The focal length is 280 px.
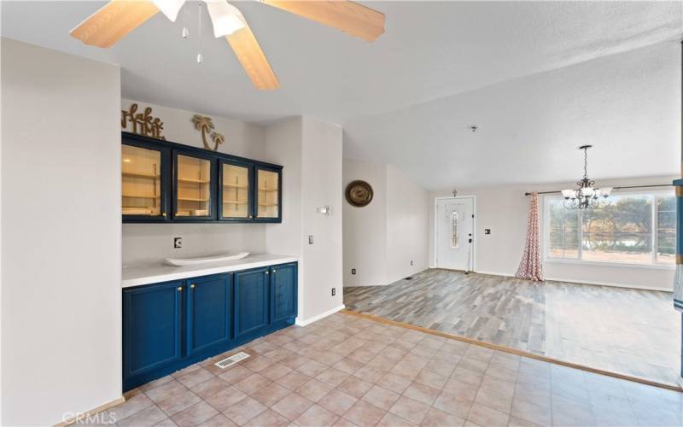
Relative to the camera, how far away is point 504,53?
2164mm

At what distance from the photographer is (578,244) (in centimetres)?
618

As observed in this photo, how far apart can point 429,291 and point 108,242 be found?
4.83 meters

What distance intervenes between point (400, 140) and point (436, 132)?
0.62m

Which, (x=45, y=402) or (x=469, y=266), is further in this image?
(x=469, y=266)

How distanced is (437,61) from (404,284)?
4.47 m

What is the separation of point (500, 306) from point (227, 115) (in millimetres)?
4867

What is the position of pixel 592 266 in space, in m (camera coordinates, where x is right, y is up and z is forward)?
(5.42, -1.13, 6.00)

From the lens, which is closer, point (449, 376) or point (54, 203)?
point (54, 203)

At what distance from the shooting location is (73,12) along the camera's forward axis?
1.62m

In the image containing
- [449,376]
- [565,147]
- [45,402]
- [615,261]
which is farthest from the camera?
[615,261]

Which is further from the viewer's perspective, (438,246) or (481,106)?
(438,246)

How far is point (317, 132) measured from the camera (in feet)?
12.2

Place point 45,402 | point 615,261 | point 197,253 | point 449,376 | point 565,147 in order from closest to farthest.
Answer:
point 45,402 < point 449,376 < point 197,253 < point 565,147 < point 615,261

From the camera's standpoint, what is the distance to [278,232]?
3.75 meters

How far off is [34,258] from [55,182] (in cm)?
51

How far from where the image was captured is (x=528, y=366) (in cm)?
257

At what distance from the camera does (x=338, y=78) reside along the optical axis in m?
2.56

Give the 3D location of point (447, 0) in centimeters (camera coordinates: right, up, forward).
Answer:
(62, 124, 162)

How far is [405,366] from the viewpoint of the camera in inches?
101

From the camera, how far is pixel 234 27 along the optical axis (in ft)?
3.92

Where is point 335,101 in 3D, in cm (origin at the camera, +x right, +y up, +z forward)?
(-6, 126, 311)

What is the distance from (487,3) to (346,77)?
3.99 ft
